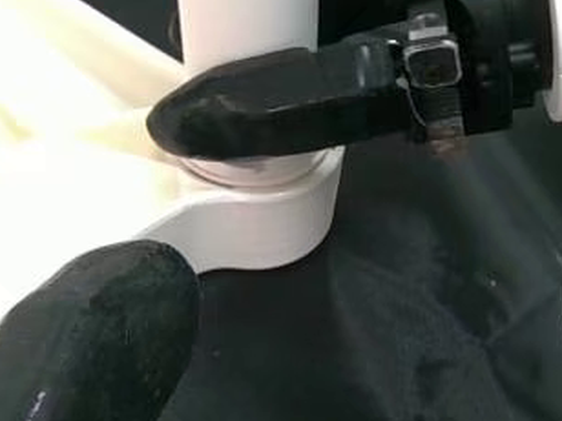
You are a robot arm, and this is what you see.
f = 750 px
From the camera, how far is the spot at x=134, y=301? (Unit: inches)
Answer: Approx. 3.2 in.
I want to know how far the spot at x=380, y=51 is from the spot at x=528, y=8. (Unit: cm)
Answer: Approx. 3.4 cm.
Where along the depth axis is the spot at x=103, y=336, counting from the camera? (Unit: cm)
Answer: Approx. 7.3 cm.
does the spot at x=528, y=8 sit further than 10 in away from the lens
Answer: No.
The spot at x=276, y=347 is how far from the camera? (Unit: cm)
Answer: Approx. 19.9 cm.
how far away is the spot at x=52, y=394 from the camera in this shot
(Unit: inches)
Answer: Approx. 2.5 in.
